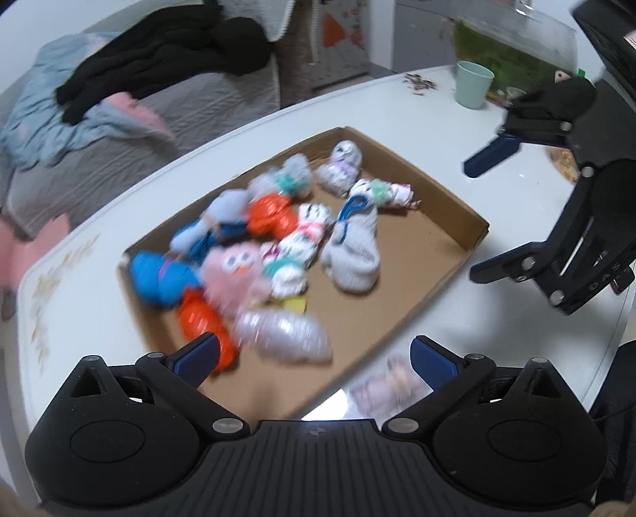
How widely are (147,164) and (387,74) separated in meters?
1.317

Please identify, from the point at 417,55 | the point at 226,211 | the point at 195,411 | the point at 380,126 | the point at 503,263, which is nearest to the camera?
the point at 195,411

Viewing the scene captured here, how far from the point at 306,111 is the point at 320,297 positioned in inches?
13.77

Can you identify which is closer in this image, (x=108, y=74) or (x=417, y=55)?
(x=108, y=74)

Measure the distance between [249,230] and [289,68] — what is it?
1047 mm

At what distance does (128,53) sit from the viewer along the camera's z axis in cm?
70.0

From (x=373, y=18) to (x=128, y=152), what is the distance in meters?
1.373

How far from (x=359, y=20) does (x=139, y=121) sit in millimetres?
1217

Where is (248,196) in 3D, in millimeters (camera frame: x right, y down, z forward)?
(-75, -80, 311)

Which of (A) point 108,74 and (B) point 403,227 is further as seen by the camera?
(A) point 108,74

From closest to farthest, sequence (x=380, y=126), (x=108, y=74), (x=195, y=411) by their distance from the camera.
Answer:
(x=195, y=411), (x=380, y=126), (x=108, y=74)

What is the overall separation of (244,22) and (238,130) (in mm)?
690

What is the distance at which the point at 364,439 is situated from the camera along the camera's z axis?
0.179ft

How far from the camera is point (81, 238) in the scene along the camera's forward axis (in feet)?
1.164

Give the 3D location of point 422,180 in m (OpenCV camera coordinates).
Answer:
(0.114, -0.097, 0.299)

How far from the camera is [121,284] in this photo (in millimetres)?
246

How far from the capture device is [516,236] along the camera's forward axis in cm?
31.1

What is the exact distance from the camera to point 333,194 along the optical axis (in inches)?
13.67

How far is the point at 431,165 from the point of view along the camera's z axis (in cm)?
37.9

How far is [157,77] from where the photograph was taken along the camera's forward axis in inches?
29.16

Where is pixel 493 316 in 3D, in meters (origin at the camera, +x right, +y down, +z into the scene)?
(0.180, 0.048, 0.264)

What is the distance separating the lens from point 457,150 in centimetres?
39.6

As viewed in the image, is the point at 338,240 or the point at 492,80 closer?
the point at 338,240
